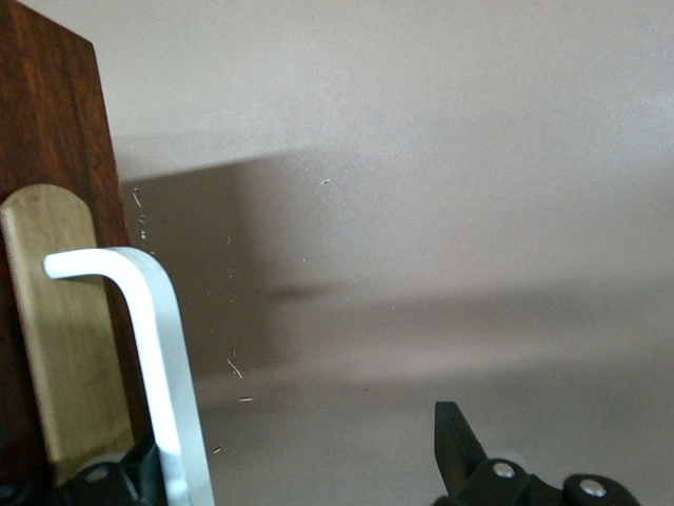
**Question:** The surface at [575, 463] — depth? A rough figure will do.
**Answer:** 27cm.

**Question:** From the camera, how far is the surface at [452, 49]? A rough figure will do.
**Answer:** The camera is 26cm from the surface at [452, 49].

**Question:** From the camera's point of view, how much farther is the surface at [388, 266] than the surface at [22, 489]? A rough figure will do.
**Answer:** 18cm more distance.

**Question:** Checking: how far is the surface at [654, 62] from my camera right now? A rough figure will do.
**Answer:** Maybe 24cm.

